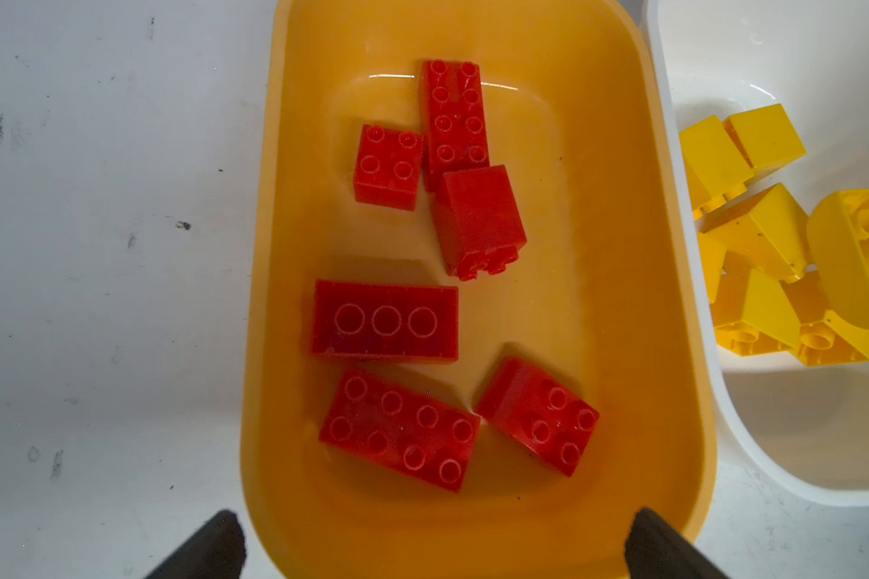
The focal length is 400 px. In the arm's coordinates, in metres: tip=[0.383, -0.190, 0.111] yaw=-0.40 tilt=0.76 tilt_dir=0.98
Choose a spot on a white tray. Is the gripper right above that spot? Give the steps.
White tray: pixel (853, 444)
Where the gripper would land: (396, 474)
Gap right in the image ≈ 0.227 m
Gap up in the image ≈ 0.009 m
Image right, in the arm's axes = (cos(yaw), sin(yaw)) = (cos(-0.40), sin(-0.40)) = (0.921, -0.389)
Image up, in the arm's axes = (-sin(yaw), cos(yaw)) = (0.389, 0.921)
Move = gap right * image right + gap up * image up = 0.227 * (0.921, -0.389) + 0.009 * (0.389, 0.921) = (0.213, -0.080) m
New position = tip + move = (0.383, -0.190) + (0.213, -0.080) = (0.596, -0.270) m
Length of the move = sqrt(0.213^2 + (-0.080)^2) = 0.228 m
Lined up (within 0.02 m)? 0.228 >= 0.02, so no
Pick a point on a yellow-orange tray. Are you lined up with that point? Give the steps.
Yellow-orange tray: pixel (593, 42)
Where the gripper would land: (396, 474)
Gap right in the image ≈ 0.089 m
Gap up in the image ≈ 0.188 m
Image right, in the arm's axes = (cos(yaw), sin(yaw)) = (cos(-0.40), sin(-0.40)) = (0.921, -0.389)
Image up, in the arm's axes = (-sin(yaw), cos(yaw)) = (0.389, 0.921)
Move = gap right * image right + gap up * image up = 0.089 * (0.921, -0.389) + 0.188 * (0.389, 0.921) = (0.155, 0.139) m
New position = tip + move = (0.383, -0.190) + (0.155, 0.139) = (0.538, -0.051) m
Length of the move = sqrt(0.155^2 + 0.139^2) = 0.208 m
Lined up (within 0.02 m)? 0.208 >= 0.02, so no
